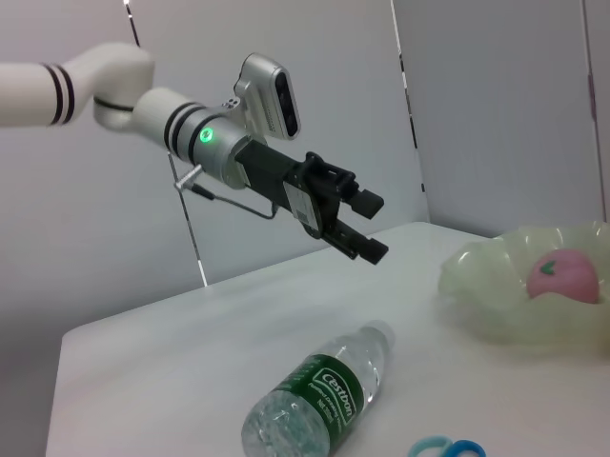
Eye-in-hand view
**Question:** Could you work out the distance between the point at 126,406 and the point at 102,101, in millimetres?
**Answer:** 301mm

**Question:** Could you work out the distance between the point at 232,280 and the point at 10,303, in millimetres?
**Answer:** 318mm

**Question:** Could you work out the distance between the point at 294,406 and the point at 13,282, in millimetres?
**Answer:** 612mm

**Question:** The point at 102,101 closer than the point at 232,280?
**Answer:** yes

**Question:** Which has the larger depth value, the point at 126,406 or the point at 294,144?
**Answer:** the point at 294,144

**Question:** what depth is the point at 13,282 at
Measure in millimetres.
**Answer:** 840mm

